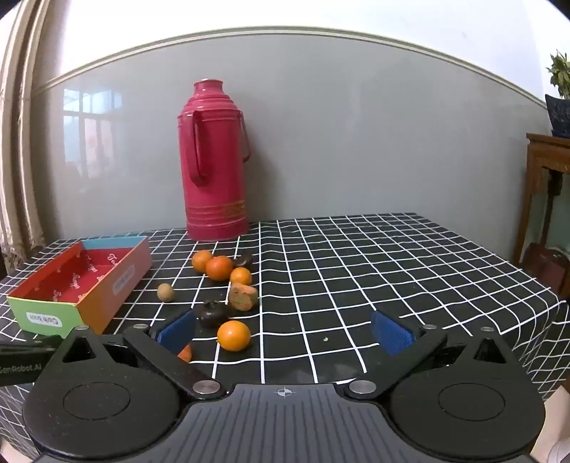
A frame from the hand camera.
pixel of the smooth round orange - column 233, row 336
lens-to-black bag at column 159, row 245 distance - Not in this picture.
measured depth of the surface at column 248, row 364 - 0.233 m.
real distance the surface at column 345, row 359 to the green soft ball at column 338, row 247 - No green soft ball in this image.
camera-to-surface at column 125, row 210 distance - 0.657 m.
more remote of the black tablecloth at column 392, row 271 and the surface at column 74, row 213 - The surface at column 74, row 213.
